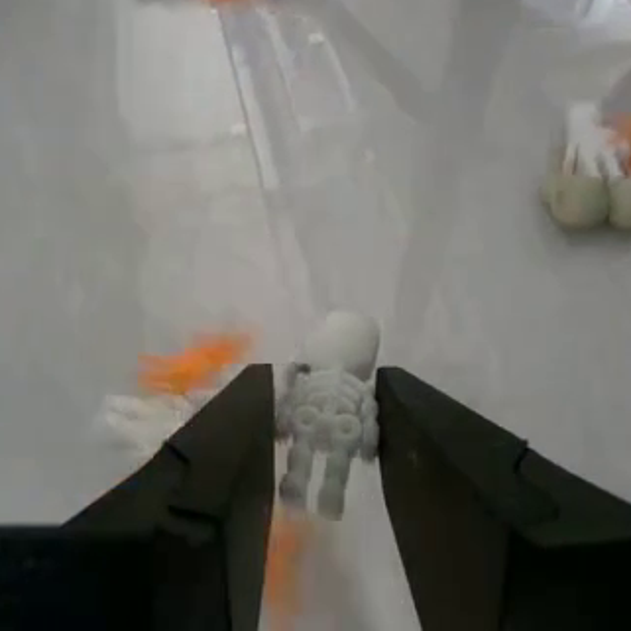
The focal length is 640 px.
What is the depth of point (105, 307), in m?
0.18
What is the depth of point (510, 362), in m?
0.17
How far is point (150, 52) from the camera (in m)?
0.27
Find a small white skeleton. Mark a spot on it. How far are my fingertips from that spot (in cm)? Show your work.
Where the fingertips would meet: at (328, 394), depth ≈ 11.0 cm
Small white skeleton: at (327, 405), depth ≈ 10.3 cm
Ahead = object depth − fingertip depth = 10.3 − 11.0 = -0.7 cm
Right of the fingertips ≈ -0.1 cm
Down from the fingertips ≈ 0.1 cm
Distance = √(ahead² + right² + down²) = √((-0.7)² + (-0.1)² + 0.1²) = 0.7 cm
